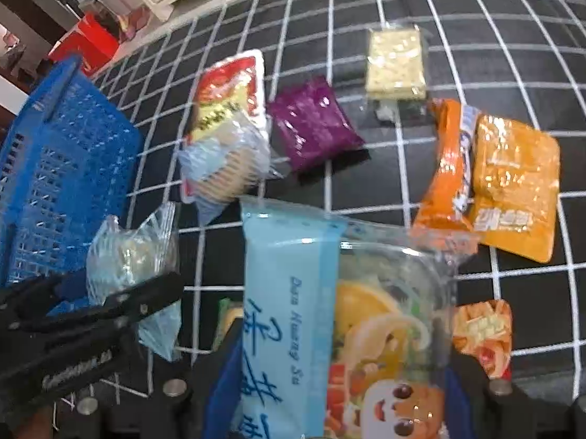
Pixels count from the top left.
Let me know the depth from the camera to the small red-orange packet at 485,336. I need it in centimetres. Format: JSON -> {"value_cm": 15.3}
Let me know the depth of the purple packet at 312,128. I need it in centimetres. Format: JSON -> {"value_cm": 22.3}
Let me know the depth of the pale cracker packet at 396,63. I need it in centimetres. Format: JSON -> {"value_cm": 21.0}
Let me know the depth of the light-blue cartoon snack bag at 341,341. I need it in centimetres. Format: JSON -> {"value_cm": 9.1}
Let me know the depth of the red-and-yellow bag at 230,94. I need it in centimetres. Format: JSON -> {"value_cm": 25.2}
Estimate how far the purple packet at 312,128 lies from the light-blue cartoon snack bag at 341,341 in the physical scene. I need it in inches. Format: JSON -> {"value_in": 6.8}
